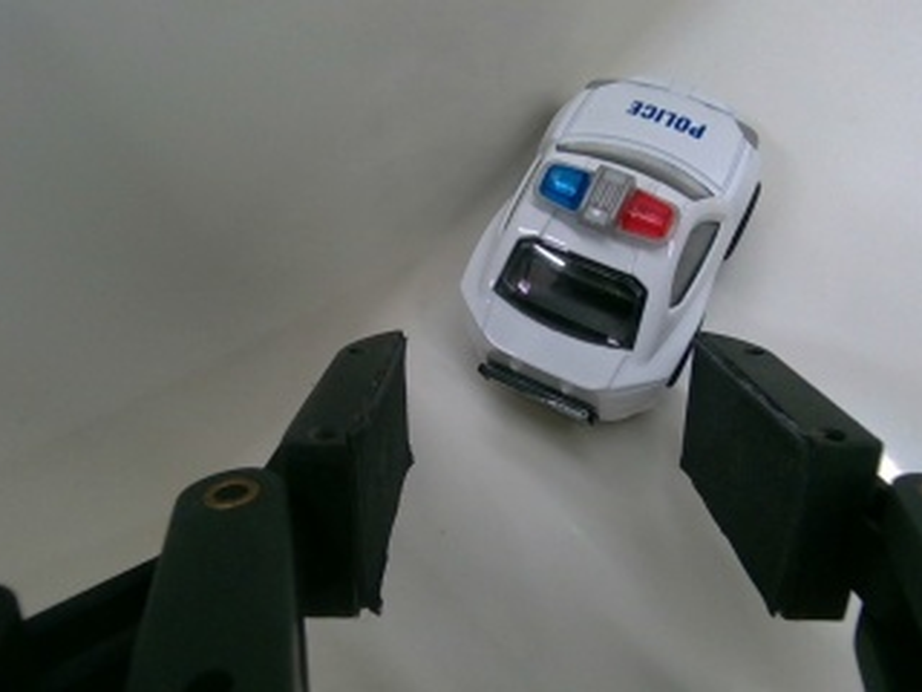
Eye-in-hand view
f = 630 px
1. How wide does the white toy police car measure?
3.6 cm.
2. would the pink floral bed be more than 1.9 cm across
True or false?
I can't see the pink floral bed here.
